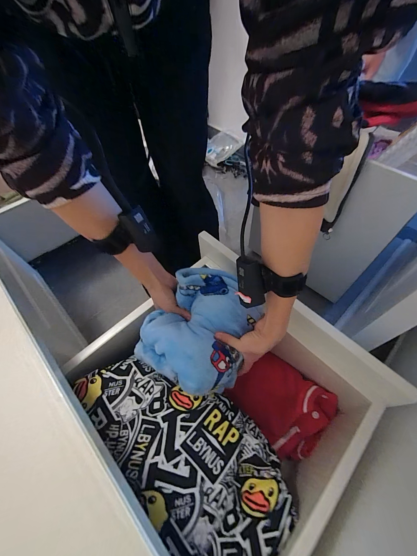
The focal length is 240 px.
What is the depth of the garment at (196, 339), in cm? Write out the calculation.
Opposite edges: (235, 275), (166, 378)
True size ~ 22.8 cm
Size in pixels = sqrt((235 - 166)**2 + (378 - 275)**2) = 124 px
Distance = focal length * true size / size in pixels = 240 * 22.8 / 124 = 44.1 cm
